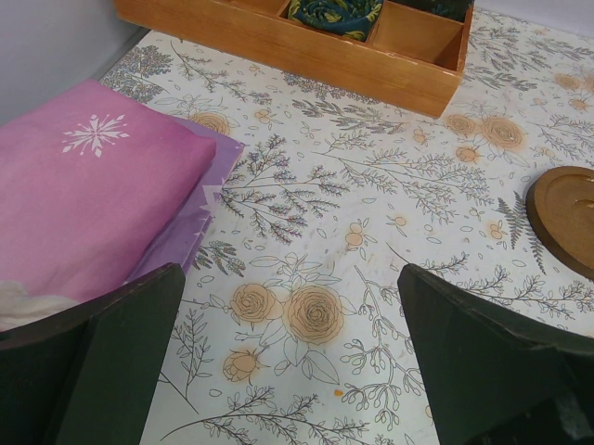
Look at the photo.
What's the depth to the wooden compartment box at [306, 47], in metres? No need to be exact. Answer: 0.33
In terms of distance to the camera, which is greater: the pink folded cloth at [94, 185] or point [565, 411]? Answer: pink folded cloth at [94, 185]
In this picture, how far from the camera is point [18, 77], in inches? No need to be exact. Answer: 12
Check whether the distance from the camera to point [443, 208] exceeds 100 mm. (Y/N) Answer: Y
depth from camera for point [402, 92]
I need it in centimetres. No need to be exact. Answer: 34
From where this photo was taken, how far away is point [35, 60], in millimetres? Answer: 313
